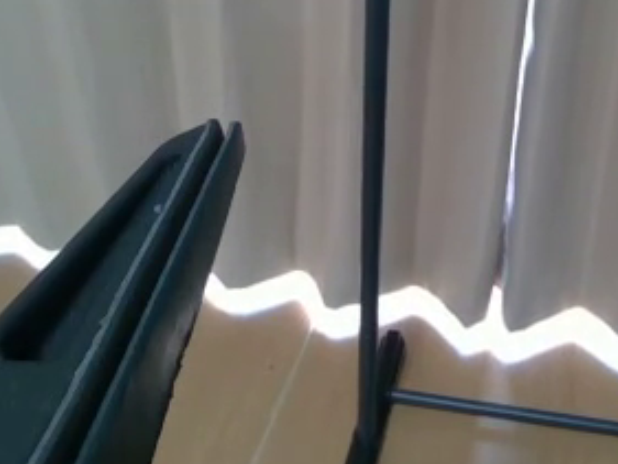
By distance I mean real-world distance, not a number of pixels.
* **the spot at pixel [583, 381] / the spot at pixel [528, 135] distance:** 376 millimeters
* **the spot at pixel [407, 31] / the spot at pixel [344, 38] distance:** 83 millimeters
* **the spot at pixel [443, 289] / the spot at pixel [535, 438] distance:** 272 millimeters
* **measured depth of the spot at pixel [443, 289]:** 1121 millimeters
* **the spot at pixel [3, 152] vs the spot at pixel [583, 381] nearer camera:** the spot at pixel [583, 381]
